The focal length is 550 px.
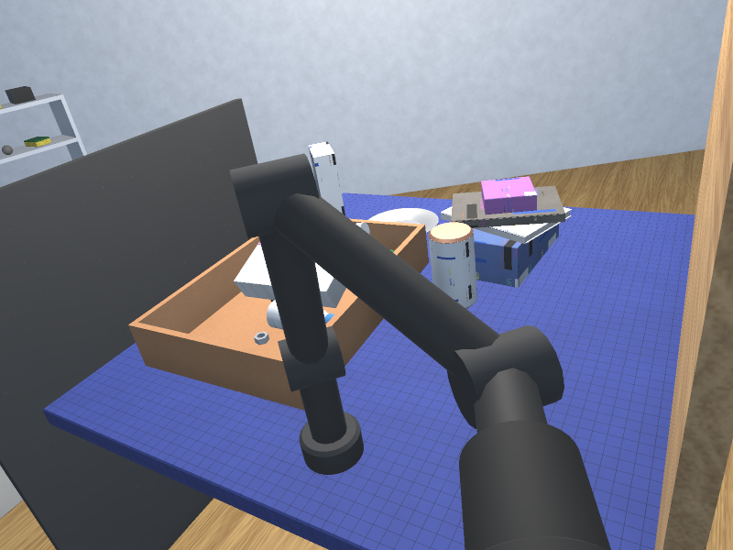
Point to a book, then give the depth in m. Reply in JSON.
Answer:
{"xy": [476, 216], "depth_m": 0.889}

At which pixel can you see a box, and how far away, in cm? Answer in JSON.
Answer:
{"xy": [508, 195], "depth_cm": 87.6}

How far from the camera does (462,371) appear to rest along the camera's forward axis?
0.343 metres

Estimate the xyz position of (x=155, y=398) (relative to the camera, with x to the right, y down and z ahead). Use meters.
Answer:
(-0.292, 0.171, 0.757)

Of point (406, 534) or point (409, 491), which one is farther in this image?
point (409, 491)

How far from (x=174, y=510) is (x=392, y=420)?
38.66 inches

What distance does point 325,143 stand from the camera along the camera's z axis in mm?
1122

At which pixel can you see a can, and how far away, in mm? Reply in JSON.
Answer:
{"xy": [454, 261], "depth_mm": 791}

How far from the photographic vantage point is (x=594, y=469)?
21.71 inches

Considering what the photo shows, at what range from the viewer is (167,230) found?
1249 millimetres

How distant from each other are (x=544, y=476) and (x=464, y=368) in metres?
0.096

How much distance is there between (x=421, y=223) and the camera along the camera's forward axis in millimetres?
1126

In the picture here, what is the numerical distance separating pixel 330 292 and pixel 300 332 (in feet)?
0.941

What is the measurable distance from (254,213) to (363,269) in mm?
89

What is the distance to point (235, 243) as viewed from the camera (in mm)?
1443

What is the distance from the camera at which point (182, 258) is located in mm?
1298

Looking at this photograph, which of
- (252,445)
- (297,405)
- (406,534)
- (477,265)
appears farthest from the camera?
(477,265)

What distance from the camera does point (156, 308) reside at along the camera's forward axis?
32.50 inches

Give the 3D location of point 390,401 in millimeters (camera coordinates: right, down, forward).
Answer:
(30, 158, 681)

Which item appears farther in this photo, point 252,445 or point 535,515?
point 252,445
